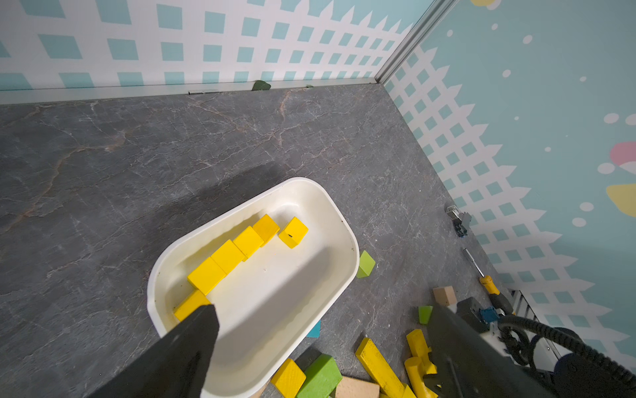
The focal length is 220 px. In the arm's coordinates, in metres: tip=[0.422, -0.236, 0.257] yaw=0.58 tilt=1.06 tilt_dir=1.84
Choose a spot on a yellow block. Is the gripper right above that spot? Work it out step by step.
Yellow block: at (288, 379)
Going straight down, the gripper lands at: (231, 323)
Gap right in the image ≈ 0.070 m
Gap up in the image ≈ -0.053 m
Image right, in the arm's axes = (cos(yaw), sin(yaw)) = (cos(0.58), sin(0.58)) = (0.836, 0.548)
Image up, in the arm's axes = (-sin(yaw), cos(yaw)) = (-0.548, 0.836)
Move = gap right × image right + gap up × image up = 0.070 × (0.836, 0.548) + (-0.053) × (-0.548, 0.836) = (0.088, -0.006) m
New position = tip + move = (0.422, -0.236) + (0.088, -0.006) = (0.510, -0.242) m
Length of the move = √(0.088² + (-0.006)²) = 0.088 m
Lined up (within 0.02 m)? 0.088 ≥ 0.02, so no
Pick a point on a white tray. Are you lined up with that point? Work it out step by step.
White tray: at (281, 289)
Going straight down, the gripper lands at: (231, 323)
Gap right in the image ≈ 0.062 m
Gap up in the image ≈ 0.041 m
Image right, in the arm's axes = (cos(yaw), sin(yaw)) = (cos(0.58), sin(0.58)) = (0.836, 0.548)
Image up, in the arm's axes = (-sin(yaw), cos(yaw)) = (-0.548, 0.836)
Move = gap right × image right + gap up × image up = 0.062 × (0.836, 0.548) + 0.041 × (-0.548, 0.836) = (0.029, 0.068) m
New position = tip + move = (0.422, -0.236) + (0.029, 0.068) = (0.451, -0.168) m
Length of the move = √(0.029² + 0.068²) = 0.074 m
Lined up (within 0.02 m)? 0.074 ≥ 0.02, so no
